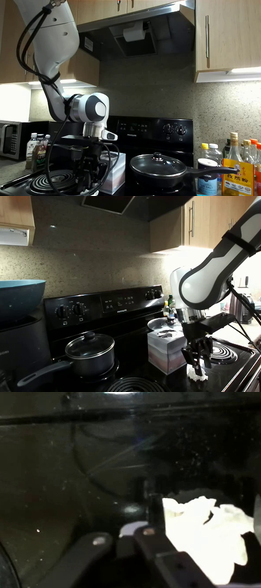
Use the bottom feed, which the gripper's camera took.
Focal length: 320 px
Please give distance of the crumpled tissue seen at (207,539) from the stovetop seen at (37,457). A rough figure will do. About 12 cm
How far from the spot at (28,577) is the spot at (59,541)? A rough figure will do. About 4 cm
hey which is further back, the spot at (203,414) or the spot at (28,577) The spot at (28,577)
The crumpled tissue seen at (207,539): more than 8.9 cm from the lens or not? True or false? True
